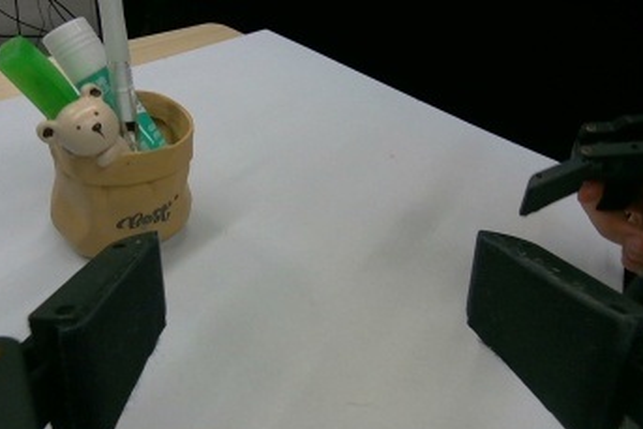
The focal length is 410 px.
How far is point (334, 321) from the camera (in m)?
0.25
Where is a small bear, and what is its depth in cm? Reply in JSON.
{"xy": [87, 128], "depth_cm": 18.3}
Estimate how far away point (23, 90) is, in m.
0.19
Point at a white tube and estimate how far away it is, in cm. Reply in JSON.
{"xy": [79, 47], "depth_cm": 20.9}
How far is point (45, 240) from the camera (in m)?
0.25
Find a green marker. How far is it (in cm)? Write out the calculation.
Position in the image: (34, 75)
Edges: (20, 91), (49, 62)
Span in the image = sqrt((49 - 20)^2 + (91 - 62)^2) = 41 px
Physical span: about 1.9 cm
Depth = focal length * physical span / span in the image = 410 * 1.9 / 41 = 19.0 cm
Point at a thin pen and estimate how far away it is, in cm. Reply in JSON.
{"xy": [115, 57], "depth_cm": 20.1}
